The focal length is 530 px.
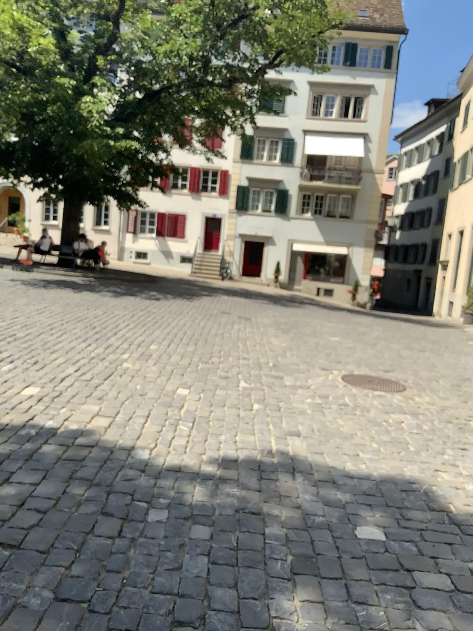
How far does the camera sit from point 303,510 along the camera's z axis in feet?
10.3

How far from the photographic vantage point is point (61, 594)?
221 cm

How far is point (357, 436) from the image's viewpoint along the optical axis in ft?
14.7

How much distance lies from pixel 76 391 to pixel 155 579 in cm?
266

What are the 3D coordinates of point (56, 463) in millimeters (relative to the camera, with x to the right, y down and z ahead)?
(-1148, 950, 3375)

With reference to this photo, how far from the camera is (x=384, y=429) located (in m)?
4.70

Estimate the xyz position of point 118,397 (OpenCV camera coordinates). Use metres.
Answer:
(-1.08, 0.75, 4.79)

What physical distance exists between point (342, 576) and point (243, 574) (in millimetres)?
483

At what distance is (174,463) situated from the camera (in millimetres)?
3596

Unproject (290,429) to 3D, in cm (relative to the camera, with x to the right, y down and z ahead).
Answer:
(45, 97, 447)

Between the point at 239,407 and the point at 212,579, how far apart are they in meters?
2.51

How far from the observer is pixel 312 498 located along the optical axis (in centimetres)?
332

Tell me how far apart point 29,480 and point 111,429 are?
38.5 inches

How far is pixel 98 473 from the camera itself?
130 inches

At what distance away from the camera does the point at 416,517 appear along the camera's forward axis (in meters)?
3.20

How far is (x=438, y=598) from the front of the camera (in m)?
2.45
